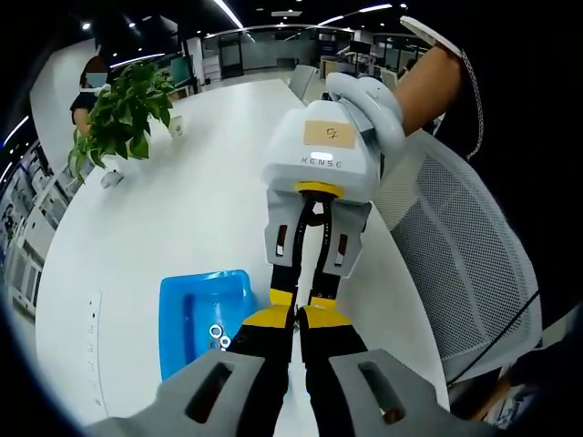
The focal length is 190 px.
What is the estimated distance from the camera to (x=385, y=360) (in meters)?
0.05

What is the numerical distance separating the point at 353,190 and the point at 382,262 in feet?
0.70

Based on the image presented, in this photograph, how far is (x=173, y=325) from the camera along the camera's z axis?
0.18 meters

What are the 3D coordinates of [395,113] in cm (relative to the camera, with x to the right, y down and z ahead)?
(5.5, -5.7, 8.2)

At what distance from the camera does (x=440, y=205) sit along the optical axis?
257 mm

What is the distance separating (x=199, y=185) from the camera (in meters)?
0.39

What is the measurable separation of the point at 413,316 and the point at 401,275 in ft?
0.22

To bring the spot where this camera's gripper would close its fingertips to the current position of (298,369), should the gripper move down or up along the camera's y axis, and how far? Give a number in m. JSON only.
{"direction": "down", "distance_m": 0.120}

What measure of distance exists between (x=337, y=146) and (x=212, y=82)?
6602 mm

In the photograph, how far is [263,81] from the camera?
1239 millimetres

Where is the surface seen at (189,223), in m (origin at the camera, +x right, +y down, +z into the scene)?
(-0.195, 0.008, 0.322)

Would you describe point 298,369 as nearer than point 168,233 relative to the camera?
Yes

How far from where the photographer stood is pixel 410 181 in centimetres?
31.3

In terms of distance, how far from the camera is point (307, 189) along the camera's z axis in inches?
3.90

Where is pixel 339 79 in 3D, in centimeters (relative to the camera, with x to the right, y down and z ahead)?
(2.6, -8.0, 8.7)

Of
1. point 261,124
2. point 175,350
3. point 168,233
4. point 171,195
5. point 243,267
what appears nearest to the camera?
point 175,350

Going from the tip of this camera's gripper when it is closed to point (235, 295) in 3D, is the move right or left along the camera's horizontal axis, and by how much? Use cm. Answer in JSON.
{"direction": "left", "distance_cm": 8.2}

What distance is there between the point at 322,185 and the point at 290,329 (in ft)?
0.25

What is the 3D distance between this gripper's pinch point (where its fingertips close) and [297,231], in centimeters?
6.3

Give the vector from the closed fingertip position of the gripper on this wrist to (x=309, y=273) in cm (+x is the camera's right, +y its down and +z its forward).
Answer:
(1.7, 1.8, 14.7)

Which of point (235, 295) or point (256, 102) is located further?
point (256, 102)

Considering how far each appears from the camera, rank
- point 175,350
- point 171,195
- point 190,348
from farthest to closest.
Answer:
1. point 171,195
2. point 190,348
3. point 175,350

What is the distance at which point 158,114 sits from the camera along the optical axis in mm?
358

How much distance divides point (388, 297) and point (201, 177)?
44.4 centimetres

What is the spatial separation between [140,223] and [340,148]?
0.43 m

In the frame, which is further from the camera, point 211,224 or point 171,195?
point 171,195

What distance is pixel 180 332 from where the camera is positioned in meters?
0.19
